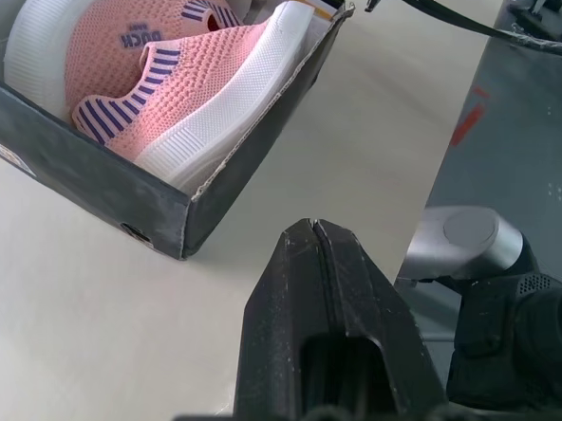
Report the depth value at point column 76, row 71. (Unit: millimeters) 173 millimeters
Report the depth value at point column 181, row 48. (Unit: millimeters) 180 millimeters
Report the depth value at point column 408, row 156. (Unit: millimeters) 278 millimeters
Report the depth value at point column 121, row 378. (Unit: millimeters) 170 millimeters
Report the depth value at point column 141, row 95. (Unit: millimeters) 174 millimeters
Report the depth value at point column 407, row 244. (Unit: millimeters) 244 millimeters
